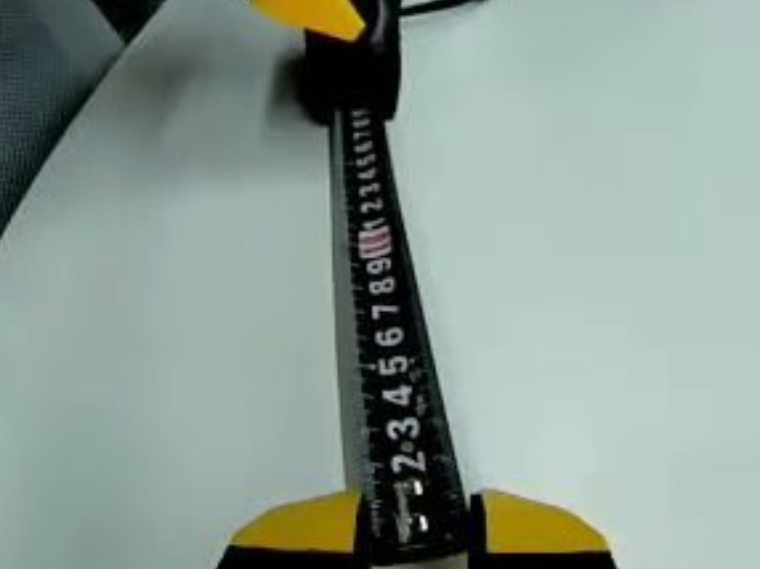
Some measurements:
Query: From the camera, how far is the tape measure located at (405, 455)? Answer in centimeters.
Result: 13
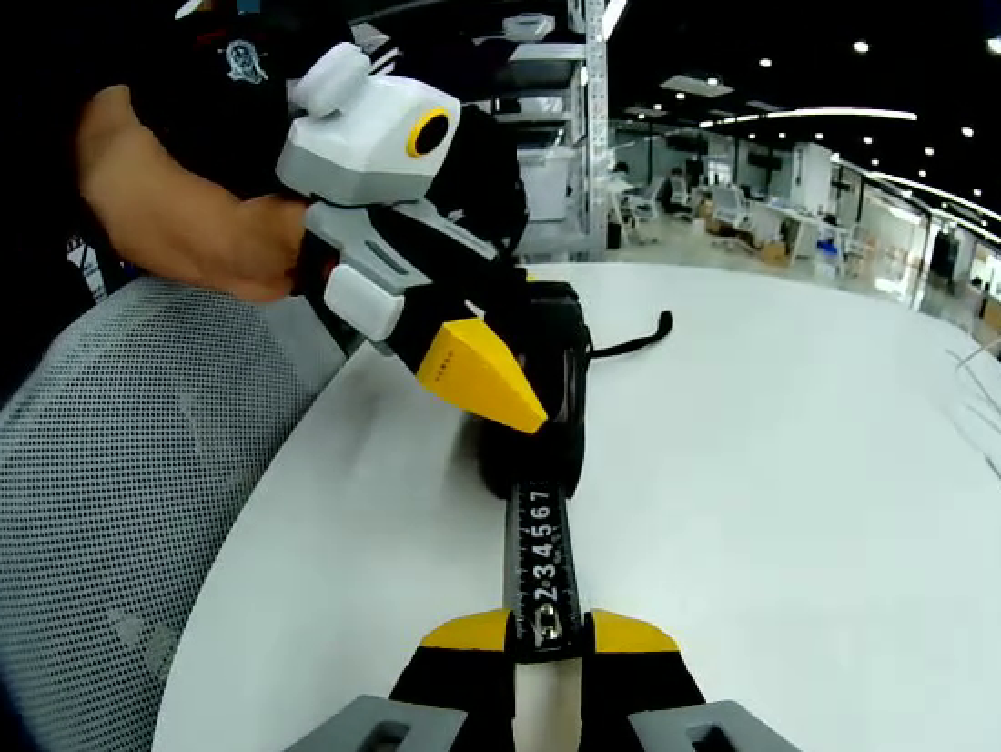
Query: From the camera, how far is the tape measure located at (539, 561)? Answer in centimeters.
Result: 14
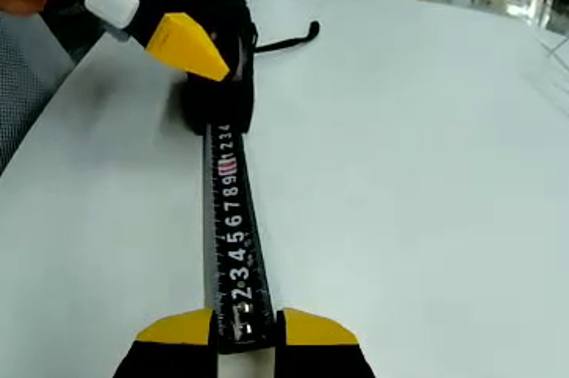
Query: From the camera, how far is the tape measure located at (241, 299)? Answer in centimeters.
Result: 12
